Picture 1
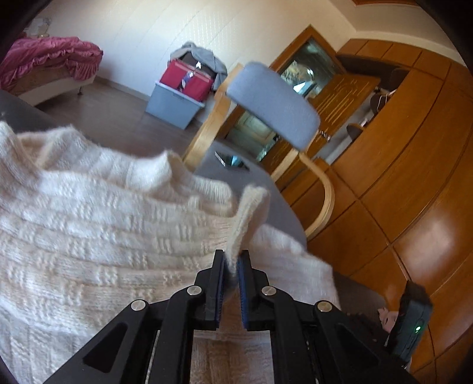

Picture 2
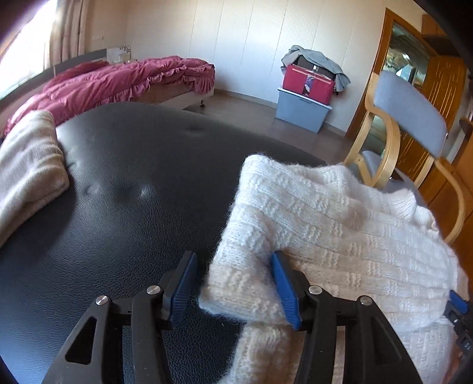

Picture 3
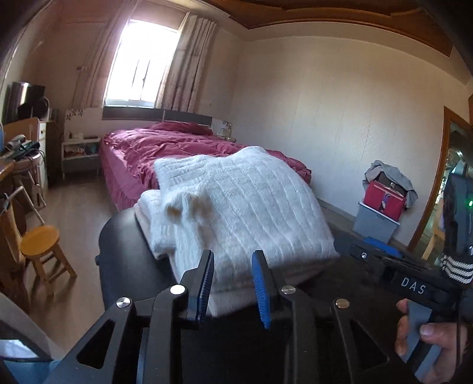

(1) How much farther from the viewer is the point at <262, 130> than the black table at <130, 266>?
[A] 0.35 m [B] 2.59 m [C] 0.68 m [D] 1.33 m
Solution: [B]
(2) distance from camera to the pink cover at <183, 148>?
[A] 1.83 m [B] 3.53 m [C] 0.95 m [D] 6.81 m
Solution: [C]
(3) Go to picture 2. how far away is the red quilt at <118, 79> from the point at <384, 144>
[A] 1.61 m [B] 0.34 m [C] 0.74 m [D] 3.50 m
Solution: [D]
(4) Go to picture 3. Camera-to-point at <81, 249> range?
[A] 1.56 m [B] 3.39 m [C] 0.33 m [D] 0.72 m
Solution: [D]
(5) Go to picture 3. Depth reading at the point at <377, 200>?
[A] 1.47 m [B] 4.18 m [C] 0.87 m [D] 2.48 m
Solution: [A]
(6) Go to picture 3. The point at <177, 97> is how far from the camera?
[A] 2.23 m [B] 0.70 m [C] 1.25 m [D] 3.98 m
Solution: [A]
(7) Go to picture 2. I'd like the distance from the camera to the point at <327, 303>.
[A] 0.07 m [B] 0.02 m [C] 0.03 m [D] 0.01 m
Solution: [A]
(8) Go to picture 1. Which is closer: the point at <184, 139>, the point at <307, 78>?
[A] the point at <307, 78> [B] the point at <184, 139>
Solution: [B]
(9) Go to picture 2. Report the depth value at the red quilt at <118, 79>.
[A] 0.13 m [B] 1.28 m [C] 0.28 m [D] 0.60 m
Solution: [D]
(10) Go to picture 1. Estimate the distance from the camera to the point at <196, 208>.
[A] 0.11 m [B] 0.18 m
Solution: [B]
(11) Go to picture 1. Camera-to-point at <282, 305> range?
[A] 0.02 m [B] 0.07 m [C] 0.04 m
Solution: [B]
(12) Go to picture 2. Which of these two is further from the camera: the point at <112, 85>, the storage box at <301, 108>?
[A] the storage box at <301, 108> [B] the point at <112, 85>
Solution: [A]
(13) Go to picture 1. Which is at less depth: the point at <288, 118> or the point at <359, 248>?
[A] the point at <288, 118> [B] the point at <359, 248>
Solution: [A]
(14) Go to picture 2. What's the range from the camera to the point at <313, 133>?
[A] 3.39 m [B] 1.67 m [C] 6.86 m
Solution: [B]
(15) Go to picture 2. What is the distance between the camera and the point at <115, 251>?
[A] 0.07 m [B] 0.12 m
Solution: [B]
